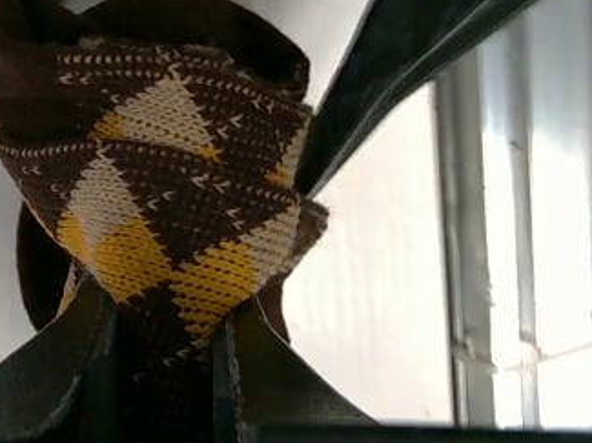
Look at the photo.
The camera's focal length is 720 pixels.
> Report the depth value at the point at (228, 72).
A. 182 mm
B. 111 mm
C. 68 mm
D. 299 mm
B
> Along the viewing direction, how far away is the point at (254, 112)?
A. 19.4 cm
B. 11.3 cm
B
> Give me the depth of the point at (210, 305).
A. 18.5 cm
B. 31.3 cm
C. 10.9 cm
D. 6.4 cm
C
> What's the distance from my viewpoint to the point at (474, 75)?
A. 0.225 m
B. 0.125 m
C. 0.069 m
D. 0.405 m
A
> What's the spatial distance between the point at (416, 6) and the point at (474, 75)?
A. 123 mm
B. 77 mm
A
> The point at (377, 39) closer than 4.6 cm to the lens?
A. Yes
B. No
B
